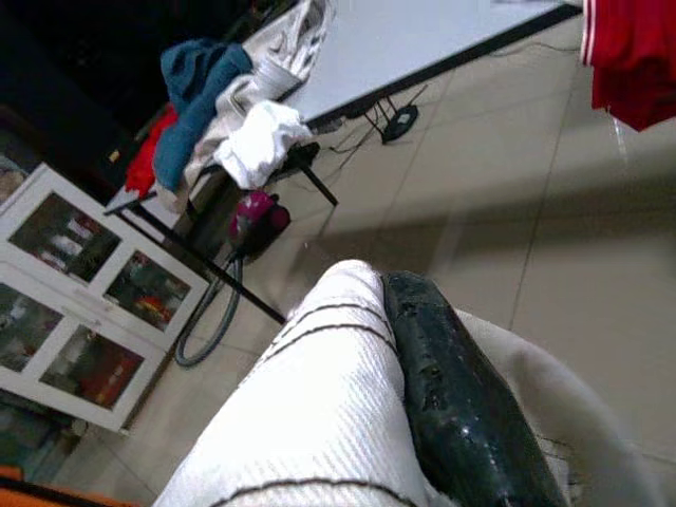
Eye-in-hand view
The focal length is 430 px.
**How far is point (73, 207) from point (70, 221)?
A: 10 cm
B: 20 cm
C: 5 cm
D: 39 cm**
C: 5 cm

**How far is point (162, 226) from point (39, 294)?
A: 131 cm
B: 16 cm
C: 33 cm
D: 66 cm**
D: 66 cm

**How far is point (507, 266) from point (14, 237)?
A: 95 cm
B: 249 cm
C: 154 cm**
C: 154 cm

